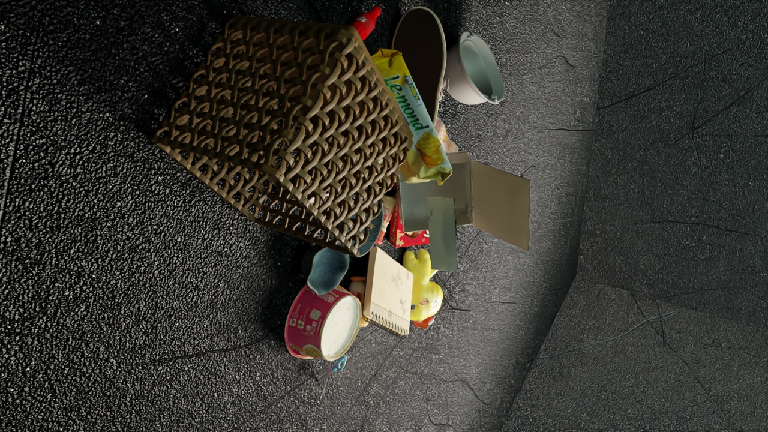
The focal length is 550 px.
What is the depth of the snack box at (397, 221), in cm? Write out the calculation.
Edge pixels: (395, 195), (429, 242)
Physical size ≈ 14.0 cm
Size in pixels = √((429 − 395)² + (242 − 195)²) = 58 px
Distance = focal length × physical size ÷ size in pixels = 550 × 14.0 ÷ 58 = 132.8 cm
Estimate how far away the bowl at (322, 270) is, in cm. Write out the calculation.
Edge pixels: (318, 246), (318, 295)
Physical size ≈ 9.4 cm
Size in pixels = 295 − 246 = 49 px
Distance = focal length × physical size ÷ size in pixels = 550 × 9.4 ÷ 49 = 105.5 cm
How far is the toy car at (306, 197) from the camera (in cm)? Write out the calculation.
Edge pixels: (287, 188), (329, 188)
Physical size ≈ 7.6 cm
Size in pixels = 329 − 287 = 42 px
Distance = focal length × physical size ÷ size in pixels = 550 × 7.6 ÷ 42 = 99.5 cm
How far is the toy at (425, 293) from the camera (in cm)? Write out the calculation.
Edge pixels: (419, 248), (430, 324)
Physical size ≈ 20.1 cm
Size in pixels = √((430 − 419)² + (324 − 248)²) = 77 px
Distance = focal length × physical size ÷ size in pixels = 550 × 20.1 ÷ 77 = 143.6 cm
